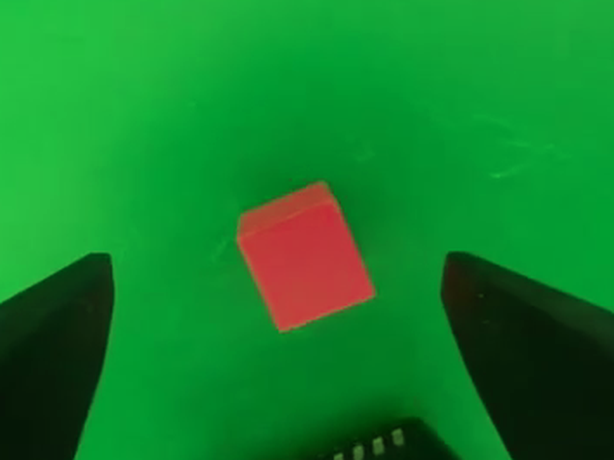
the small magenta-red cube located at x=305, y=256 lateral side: right
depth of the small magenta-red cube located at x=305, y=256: 15 centimeters
